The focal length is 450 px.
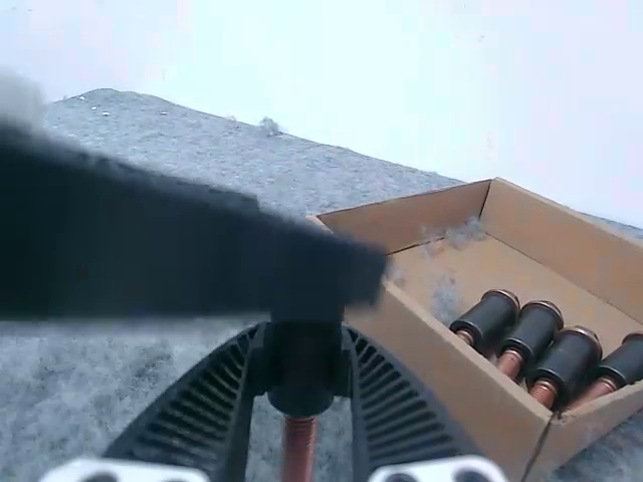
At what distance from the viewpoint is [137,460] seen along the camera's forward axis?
0.074 m

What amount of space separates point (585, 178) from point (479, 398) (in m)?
0.303

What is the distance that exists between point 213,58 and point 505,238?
0.407 meters

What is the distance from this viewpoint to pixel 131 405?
0.599 ft

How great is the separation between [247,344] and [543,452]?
105 mm

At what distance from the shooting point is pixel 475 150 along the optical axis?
1.399ft

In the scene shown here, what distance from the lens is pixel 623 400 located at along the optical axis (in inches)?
6.50

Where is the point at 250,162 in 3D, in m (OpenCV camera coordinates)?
(-0.079, -0.078, 0.443)

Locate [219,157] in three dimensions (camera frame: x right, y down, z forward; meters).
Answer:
(-0.110, -0.083, 0.446)

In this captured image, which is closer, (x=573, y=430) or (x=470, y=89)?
(x=573, y=430)

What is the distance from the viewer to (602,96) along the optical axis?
14.15 inches

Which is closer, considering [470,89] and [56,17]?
[470,89]

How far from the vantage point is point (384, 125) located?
464 mm

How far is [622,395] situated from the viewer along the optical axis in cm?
16.3

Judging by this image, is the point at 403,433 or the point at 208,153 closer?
the point at 403,433

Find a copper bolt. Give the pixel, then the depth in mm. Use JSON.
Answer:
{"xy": [298, 442], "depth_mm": 126}

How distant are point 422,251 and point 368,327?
112 mm

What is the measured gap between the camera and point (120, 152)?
433mm

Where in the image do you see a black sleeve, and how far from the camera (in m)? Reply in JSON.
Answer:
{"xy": [302, 375], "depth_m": 0.115}
